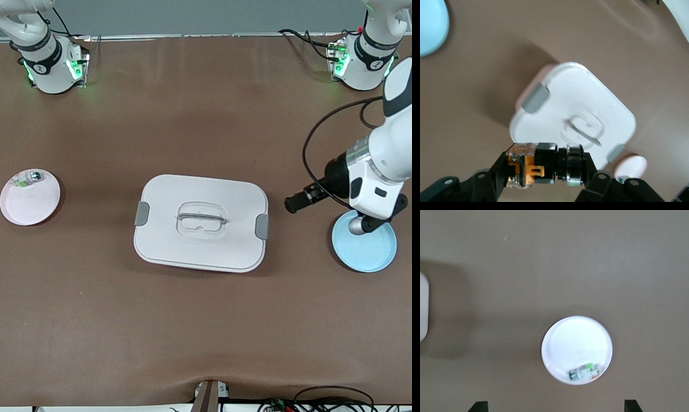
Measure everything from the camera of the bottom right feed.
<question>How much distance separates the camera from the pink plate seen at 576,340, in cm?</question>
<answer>about 61.1 centimetres</answer>
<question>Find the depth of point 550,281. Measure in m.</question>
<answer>about 0.600 metres</answer>
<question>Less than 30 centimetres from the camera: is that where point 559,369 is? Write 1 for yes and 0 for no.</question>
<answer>0</answer>
